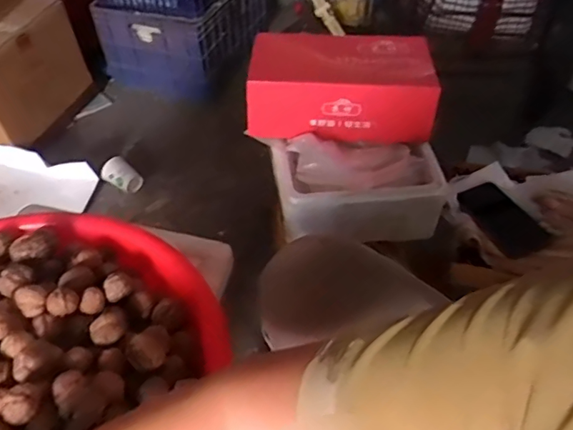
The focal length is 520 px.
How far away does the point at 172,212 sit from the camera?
1.288m

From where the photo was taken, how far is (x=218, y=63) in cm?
138.0

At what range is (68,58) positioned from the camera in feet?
4.426

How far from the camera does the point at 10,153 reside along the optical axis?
1274mm

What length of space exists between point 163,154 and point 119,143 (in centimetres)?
12.6

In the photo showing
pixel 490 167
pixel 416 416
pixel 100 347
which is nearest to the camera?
pixel 416 416

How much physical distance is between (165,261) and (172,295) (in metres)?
0.040

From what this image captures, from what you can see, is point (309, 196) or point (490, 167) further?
point (490, 167)

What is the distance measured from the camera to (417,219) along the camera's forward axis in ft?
2.530

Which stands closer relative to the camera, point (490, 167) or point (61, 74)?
point (490, 167)

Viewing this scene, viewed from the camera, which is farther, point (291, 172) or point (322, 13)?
point (322, 13)

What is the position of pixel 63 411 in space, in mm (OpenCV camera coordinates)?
(-195, 173, 453)

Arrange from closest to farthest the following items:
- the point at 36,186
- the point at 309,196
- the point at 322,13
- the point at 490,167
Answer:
the point at 309,196, the point at 490,167, the point at 36,186, the point at 322,13

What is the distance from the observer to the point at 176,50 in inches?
54.29

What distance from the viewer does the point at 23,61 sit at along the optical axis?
4.073ft

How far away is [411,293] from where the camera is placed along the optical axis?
1.646 ft

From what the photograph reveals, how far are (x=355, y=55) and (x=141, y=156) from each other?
2.583 ft

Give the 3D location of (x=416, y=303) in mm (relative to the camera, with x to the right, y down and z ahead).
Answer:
(125, 85, 496)

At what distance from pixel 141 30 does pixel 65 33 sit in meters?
0.190

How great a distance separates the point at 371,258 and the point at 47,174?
3.326 feet

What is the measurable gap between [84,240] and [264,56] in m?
0.380

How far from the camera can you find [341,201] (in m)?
0.715

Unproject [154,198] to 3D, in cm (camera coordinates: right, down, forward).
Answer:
(-32.9, -4.0, 128.9)
